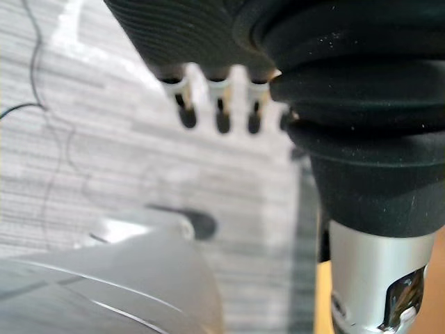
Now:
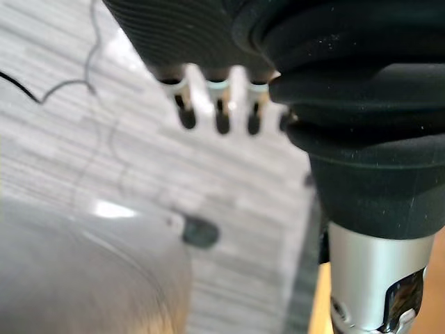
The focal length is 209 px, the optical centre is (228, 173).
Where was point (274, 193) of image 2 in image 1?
[263, 172]
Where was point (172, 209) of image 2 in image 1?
[164, 208]
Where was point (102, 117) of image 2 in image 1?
[64, 123]
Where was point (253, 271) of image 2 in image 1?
[255, 250]
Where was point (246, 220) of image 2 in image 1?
[240, 204]
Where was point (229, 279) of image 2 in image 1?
[233, 263]
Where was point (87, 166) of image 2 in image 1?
[62, 181]
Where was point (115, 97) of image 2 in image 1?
[74, 98]
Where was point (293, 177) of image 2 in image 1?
[279, 153]
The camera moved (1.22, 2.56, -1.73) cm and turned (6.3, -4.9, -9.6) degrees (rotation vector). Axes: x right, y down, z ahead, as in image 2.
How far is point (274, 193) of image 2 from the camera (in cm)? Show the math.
In image 1: (263, 172)
Lens distortion: small
With the camera's turn undone = (263, 172) rotated by (-6.3, 4.9, 9.6) degrees = (280, 203)
Disparity in y = 203 − 193 = 10 px
Pixels from centre = 203 − 173 = 30 px
Depth = (focal length × move down − pixels from centre × move ahead) / disparity = (209 × 2.56 − 30 × (-1.73)) / 10 = (535.04 − (-51.9)) / 10 = 586.94 / 10 = 58.7 cm
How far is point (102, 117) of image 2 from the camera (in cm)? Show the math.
In image 1: (64, 123)
Lens distortion: small
With the camera's turn undone = (64, 123) rotated by (-6.3, 4.9, 9.6) degrees = (102, 126)
Disparity in y = 126 − 117 = 9 px, too small to triangulate
Estimated depth ≈ 49.6 cm
